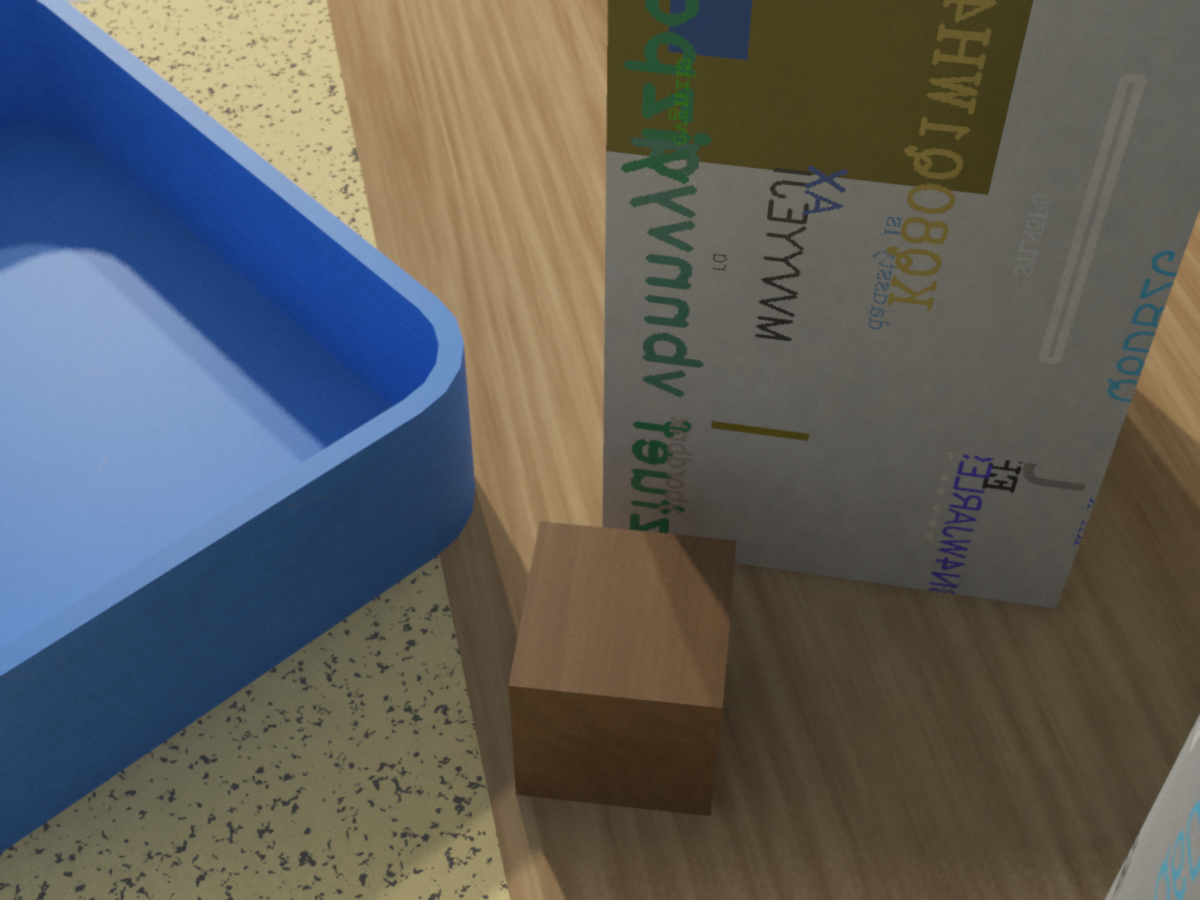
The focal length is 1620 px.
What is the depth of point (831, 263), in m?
0.22
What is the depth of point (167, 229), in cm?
31.8
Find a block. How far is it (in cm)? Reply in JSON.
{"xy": [622, 668], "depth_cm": 21.9}
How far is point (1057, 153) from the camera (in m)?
0.20
